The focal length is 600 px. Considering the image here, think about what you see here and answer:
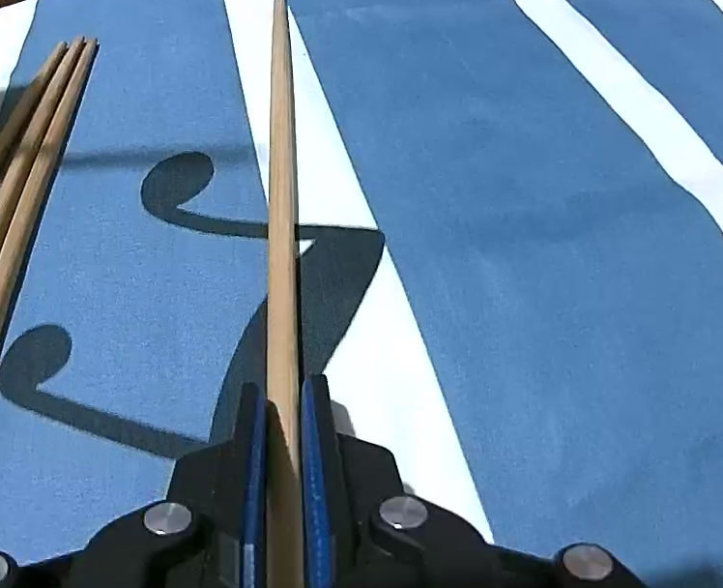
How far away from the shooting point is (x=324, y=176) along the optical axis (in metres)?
0.178

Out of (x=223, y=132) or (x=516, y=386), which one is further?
(x=223, y=132)

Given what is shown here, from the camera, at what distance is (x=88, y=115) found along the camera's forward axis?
201mm

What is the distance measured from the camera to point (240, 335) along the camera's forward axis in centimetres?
14.4

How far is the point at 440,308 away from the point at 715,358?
0.077 m

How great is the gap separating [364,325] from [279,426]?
0.117 ft

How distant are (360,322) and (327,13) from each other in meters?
0.159

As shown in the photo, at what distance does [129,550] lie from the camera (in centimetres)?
7.0

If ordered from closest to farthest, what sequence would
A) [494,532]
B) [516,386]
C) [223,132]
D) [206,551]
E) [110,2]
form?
[206,551] < [494,532] < [516,386] < [223,132] < [110,2]

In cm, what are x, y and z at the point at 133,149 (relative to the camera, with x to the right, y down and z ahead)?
(-7.6, -4.9, 18.7)

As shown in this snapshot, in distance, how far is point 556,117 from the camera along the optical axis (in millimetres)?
195

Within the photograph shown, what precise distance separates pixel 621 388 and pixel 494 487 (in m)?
0.041

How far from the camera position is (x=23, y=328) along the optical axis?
144 mm

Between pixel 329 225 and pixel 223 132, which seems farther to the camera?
pixel 223 132

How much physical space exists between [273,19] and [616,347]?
0.191 metres

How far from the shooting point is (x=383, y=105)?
0.198 m

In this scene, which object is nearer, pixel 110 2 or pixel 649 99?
pixel 649 99

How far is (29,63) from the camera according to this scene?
0.227m

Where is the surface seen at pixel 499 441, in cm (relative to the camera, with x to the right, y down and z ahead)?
(3.1, 3.3, 12.8)

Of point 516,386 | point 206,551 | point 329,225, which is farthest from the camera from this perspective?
point 329,225

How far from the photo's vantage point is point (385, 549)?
0.080 m

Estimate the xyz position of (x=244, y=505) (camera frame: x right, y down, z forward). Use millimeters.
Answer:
(-17, 32, 85)

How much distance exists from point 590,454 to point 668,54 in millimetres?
192
